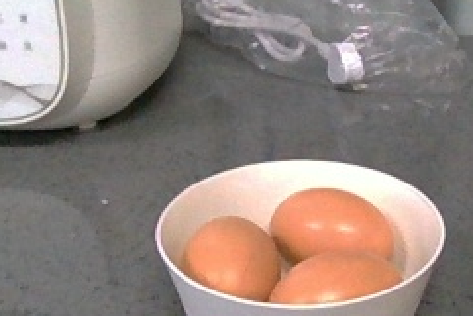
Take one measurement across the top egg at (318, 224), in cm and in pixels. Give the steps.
Actual size ≈ 5.4 cm
Edge pixels: (269, 226), (389, 223)
Size in pixels = √((389 - 269)² + (226 - 223)²) = 120 px
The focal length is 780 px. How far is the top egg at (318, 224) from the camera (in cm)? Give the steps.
Depth = focal length · actual size / size in pixels = 780 · 5.4 / 120 = 35.1 cm
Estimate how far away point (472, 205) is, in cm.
43.4
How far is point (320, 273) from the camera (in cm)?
29.8
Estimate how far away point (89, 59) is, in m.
0.48
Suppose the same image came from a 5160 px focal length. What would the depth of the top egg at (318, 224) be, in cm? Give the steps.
Depth = focal length · actual size / size in pixels = 5160 · 5.4 / 120 = 232.2 cm
